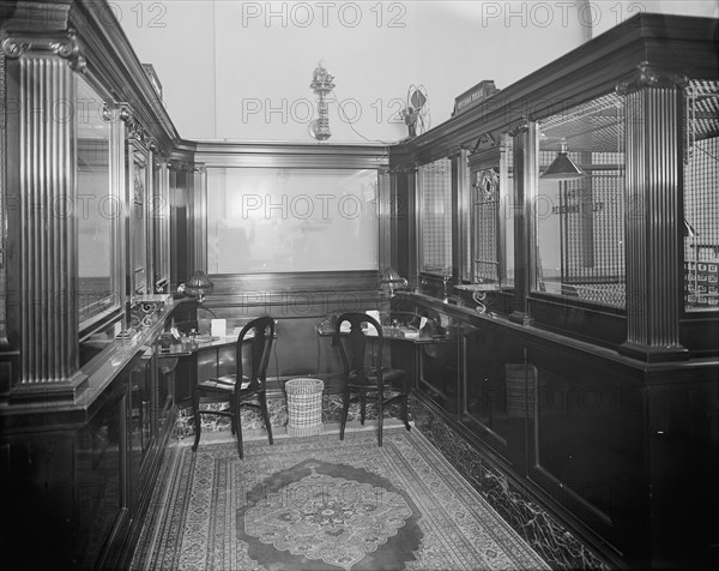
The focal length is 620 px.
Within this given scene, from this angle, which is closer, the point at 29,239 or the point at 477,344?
the point at 29,239

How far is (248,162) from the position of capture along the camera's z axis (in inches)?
237

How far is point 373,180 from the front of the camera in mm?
6352

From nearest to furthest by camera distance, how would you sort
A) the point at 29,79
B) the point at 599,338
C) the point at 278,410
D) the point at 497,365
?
the point at 29,79 < the point at 599,338 < the point at 497,365 < the point at 278,410

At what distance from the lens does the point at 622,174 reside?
2922mm

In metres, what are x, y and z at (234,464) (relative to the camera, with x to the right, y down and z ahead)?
(-0.95, 1.37, 4.74)

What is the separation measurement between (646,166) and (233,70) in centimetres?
472

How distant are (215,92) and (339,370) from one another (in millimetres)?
3027

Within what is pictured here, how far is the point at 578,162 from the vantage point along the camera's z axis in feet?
12.5

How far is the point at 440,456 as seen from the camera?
15.9 feet

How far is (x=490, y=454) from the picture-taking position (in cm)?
402

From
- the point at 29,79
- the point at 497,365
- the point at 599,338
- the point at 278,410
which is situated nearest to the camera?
the point at 29,79

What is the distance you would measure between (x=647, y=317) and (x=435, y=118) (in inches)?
179

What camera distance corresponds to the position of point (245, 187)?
609 centimetres

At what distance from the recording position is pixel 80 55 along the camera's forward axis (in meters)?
2.42

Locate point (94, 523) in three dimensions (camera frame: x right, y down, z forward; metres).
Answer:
(-1.05, 0.94, 2.47)

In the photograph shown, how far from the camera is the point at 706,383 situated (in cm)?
254

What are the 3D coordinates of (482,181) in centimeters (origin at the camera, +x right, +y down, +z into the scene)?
(89, -75, 450)

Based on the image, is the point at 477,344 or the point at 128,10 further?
the point at 128,10

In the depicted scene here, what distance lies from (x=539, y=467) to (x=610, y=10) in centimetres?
509

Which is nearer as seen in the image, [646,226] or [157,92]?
[646,226]

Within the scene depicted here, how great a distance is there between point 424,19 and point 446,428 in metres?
4.32

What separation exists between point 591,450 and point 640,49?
70.5 inches
